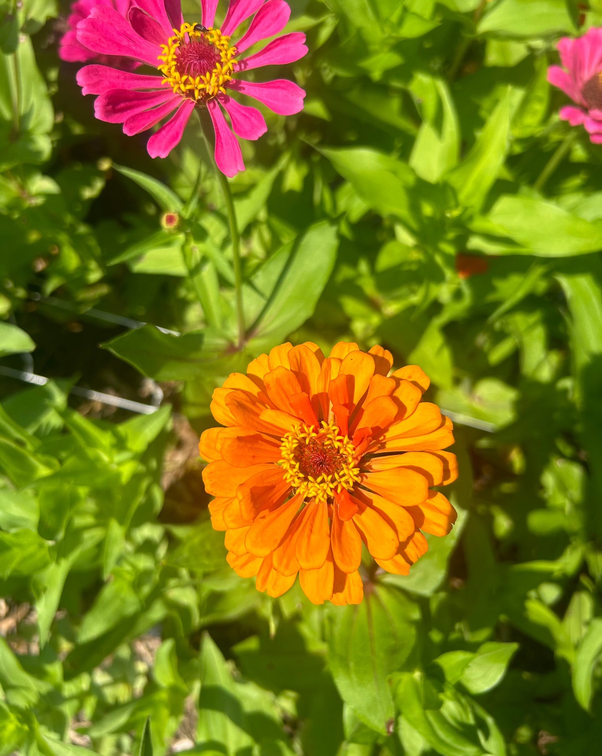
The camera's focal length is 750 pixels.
How far into the scene is the green leaf @ column 371, row 652, counting from the camera? Answer: 27.9 centimetres
camera to the green stem @ column 231, row 222 longer than camera to the surface at column 522, row 207? Answer: nope
What depth does the camera see the surface at column 221, row 66 at? Answer: 23.6 centimetres
Tell me the distance from the camera to the pink petal @ column 113, row 80. Answer: 23.5 centimetres
Does the surface at column 360, row 272 or the orange zinnia flower @ column 326, row 468 sit farther from the camera? Answer: the surface at column 360, row 272
